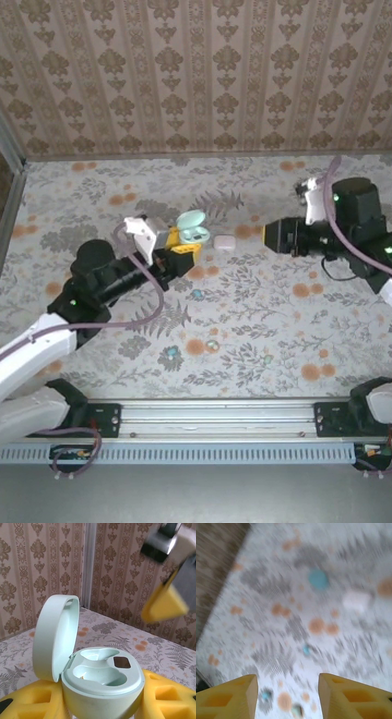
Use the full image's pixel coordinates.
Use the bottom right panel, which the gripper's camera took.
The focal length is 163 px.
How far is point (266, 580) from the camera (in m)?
0.56
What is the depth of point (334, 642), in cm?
35.9
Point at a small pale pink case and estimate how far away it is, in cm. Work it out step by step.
Pixel: (356, 599)
Opposite edges: (343, 596), (368, 605)
Apparent size = √((368 − 343)² + (605 − 596)²) = 27 px
Actual size ≈ 5.5 cm
Distance from the camera = focal length × actual size ÷ apparent size = 163 × 5.5 ÷ 27 = 33.2 cm
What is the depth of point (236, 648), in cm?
54.1
